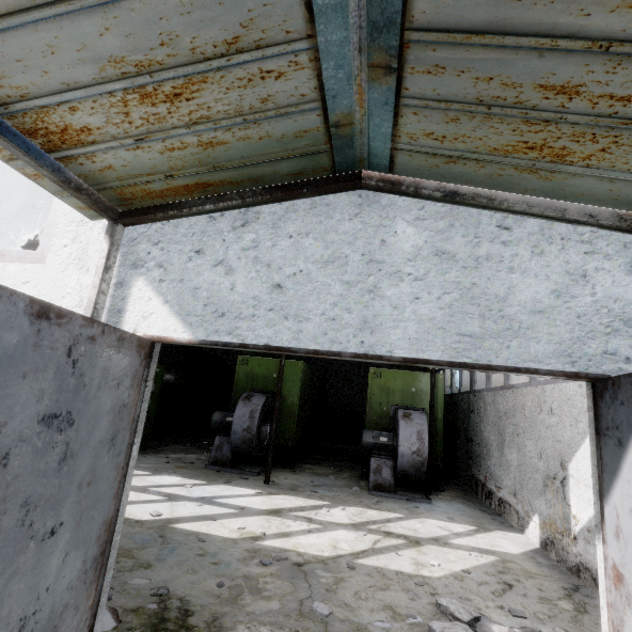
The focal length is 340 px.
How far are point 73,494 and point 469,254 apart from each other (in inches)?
84.5

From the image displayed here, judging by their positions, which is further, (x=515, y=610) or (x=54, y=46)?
(x=515, y=610)

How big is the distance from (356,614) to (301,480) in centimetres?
514

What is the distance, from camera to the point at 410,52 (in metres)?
1.21

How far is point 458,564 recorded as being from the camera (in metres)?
4.57

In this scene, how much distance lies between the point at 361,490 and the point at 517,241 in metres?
7.58

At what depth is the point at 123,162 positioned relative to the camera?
5.60 ft

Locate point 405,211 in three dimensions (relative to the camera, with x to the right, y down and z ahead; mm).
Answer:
(496, -580, 1918)

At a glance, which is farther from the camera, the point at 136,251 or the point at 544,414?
the point at 544,414

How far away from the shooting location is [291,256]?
76.9 inches

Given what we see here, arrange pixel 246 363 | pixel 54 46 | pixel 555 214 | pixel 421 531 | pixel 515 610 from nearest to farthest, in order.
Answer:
1. pixel 54 46
2. pixel 555 214
3. pixel 515 610
4. pixel 421 531
5. pixel 246 363

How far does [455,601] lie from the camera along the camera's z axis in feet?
11.3

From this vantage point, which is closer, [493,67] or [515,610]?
[493,67]

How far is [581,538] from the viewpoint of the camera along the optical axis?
14.8ft

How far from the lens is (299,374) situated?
32.6 ft

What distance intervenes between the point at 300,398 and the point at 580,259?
349 inches

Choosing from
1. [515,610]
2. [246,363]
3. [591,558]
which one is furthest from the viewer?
[246,363]

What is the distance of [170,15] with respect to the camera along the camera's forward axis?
3.63ft

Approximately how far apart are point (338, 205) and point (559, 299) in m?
1.24

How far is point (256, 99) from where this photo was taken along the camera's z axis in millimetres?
1423

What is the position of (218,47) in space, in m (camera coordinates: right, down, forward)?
(-0.34, -0.94, 1.21)

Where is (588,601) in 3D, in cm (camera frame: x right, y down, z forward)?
(319, 335, 397)

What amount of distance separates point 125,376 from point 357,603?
338cm
